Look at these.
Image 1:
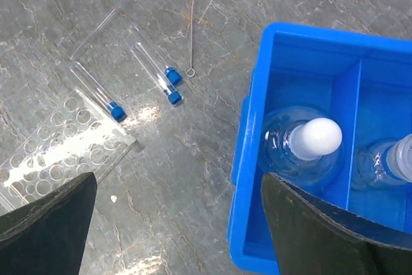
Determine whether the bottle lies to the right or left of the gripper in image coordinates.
Right
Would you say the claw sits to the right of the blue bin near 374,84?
No
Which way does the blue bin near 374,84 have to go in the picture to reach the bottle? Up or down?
Down
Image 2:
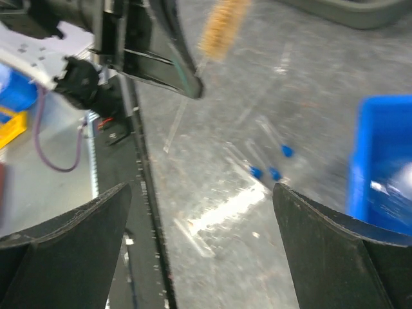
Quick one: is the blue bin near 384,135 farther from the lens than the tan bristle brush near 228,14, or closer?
Farther
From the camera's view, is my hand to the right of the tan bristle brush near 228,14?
No
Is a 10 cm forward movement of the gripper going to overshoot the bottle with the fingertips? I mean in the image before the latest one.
Yes
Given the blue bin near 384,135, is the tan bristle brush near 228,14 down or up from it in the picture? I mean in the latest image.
Up
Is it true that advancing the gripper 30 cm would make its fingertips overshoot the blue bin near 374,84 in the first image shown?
Yes
